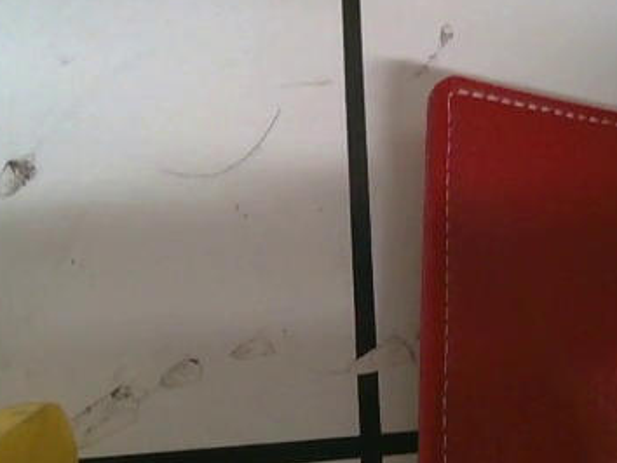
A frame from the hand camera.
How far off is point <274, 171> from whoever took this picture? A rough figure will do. 0.14m
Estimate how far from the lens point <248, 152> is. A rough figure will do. 0.14m
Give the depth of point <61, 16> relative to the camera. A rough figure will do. 0.14m
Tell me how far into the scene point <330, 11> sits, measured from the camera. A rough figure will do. 0.14m
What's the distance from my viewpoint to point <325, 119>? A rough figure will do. 0.14m
